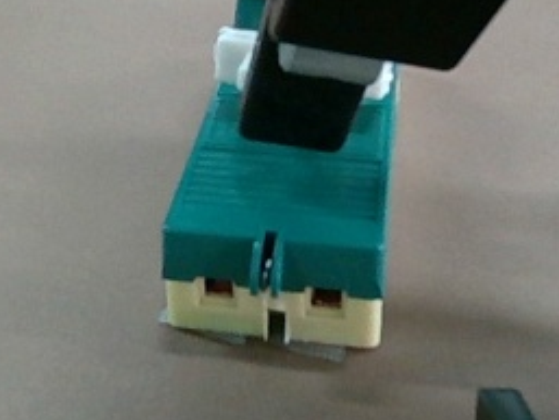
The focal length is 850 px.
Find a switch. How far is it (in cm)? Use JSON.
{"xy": [277, 218], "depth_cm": 16.3}
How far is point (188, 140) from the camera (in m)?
0.24
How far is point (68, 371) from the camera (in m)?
0.17
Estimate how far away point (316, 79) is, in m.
0.16
